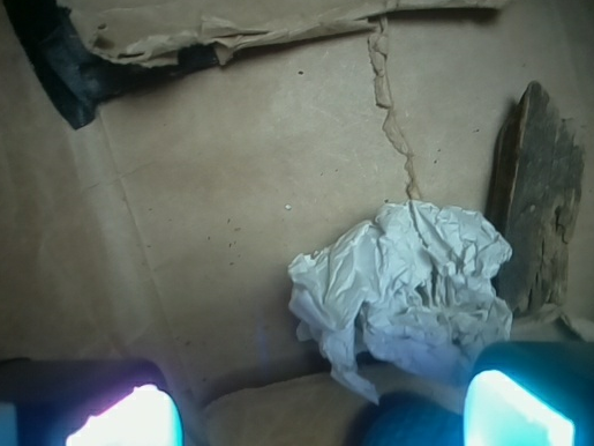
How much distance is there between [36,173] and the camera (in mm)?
119

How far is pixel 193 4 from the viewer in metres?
0.115

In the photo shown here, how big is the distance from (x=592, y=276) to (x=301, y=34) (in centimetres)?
11.9

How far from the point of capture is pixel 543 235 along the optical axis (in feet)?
0.345

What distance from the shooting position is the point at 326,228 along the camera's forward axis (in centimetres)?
12.3

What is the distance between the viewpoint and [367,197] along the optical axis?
12.1 centimetres

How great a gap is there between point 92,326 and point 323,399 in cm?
7.9

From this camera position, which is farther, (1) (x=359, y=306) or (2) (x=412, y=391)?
(2) (x=412, y=391)

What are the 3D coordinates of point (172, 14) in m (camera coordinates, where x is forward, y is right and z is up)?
(0.113, -0.037, 0.061)

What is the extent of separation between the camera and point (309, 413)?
0.114 m

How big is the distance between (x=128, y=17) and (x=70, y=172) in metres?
0.050

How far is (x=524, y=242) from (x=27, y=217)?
0.502 feet

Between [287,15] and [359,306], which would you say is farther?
[287,15]

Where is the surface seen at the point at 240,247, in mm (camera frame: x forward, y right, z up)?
(124, -18, -8)

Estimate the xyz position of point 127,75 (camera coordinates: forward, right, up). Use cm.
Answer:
(11.4, -5.0, 4.4)

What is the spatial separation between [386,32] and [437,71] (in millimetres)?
19

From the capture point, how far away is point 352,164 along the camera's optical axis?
0.397 feet

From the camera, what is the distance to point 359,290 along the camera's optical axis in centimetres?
8.5

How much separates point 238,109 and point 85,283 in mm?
75

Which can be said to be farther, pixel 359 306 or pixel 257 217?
pixel 257 217

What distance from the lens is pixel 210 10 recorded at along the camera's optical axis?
0.377ft
